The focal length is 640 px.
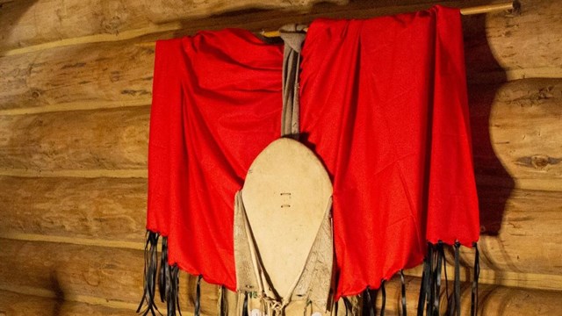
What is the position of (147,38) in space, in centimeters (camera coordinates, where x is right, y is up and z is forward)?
(-63, 56, 303)

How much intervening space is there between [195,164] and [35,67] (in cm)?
144

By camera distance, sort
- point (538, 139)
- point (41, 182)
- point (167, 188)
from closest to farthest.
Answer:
point (538, 139)
point (167, 188)
point (41, 182)

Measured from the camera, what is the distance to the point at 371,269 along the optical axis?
6.87 feet

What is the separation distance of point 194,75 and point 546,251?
1393mm

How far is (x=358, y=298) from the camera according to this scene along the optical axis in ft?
7.47

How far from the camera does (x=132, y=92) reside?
2990 mm

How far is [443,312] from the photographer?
2.21 meters

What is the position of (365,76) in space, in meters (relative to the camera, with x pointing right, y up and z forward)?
(0.28, 0.27, 2.12)

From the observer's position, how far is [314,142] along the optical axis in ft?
7.29

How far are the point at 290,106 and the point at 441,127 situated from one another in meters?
0.54

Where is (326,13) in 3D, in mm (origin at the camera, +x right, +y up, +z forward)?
(179, 573, 2549)

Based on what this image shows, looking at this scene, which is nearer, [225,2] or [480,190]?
[480,190]

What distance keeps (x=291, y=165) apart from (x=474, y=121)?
25.1 inches

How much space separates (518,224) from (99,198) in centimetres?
189

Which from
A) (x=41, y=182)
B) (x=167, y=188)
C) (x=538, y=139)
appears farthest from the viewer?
(x=41, y=182)

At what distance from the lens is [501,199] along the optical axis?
7.04 feet

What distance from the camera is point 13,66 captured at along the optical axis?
3.47 m

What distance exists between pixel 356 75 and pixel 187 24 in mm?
1076

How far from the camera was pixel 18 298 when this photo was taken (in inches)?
134

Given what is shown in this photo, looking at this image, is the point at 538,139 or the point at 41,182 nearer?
the point at 538,139

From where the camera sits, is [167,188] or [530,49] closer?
[530,49]

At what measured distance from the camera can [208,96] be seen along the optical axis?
2.40 meters
